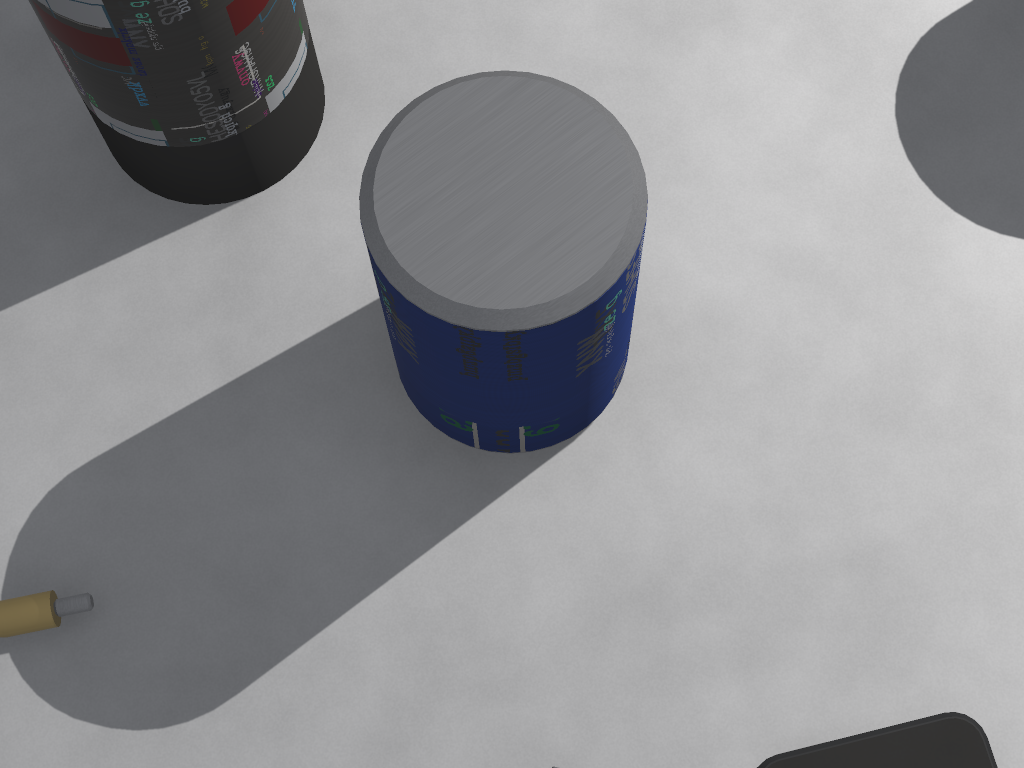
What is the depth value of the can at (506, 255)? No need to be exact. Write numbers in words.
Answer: thirty-nine centimetres
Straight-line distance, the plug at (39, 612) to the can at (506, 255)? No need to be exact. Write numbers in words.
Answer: nineteen centimetres
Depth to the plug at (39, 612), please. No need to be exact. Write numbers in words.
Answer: forty-seven centimetres
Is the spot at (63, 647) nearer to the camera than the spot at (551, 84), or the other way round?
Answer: the spot at (551, 84)
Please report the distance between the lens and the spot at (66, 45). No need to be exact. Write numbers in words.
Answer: forty-four centimetres
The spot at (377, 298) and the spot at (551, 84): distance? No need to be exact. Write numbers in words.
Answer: twelve centimetres
